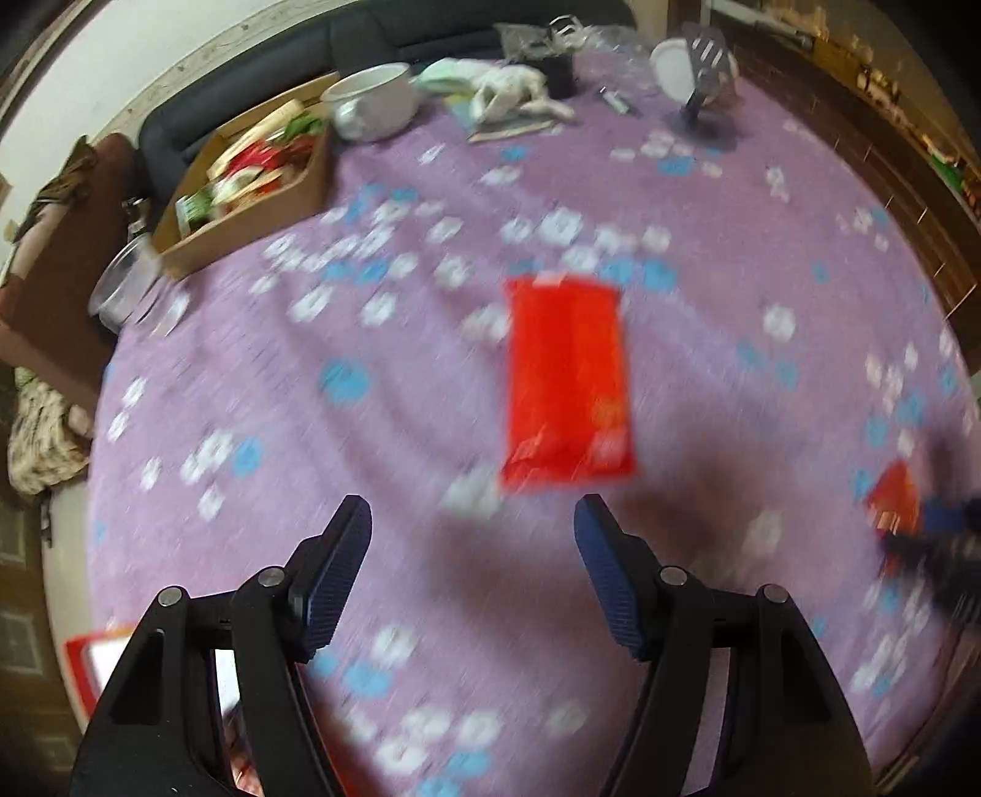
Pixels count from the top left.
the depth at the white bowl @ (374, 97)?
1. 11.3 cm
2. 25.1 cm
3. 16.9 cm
2.

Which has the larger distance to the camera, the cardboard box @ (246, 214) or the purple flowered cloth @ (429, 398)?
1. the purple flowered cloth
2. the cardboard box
2.

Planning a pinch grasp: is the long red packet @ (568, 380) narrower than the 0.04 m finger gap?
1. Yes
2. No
2.

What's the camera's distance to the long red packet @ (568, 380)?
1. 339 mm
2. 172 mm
2.

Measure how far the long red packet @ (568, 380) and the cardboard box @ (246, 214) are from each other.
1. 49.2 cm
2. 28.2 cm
2.

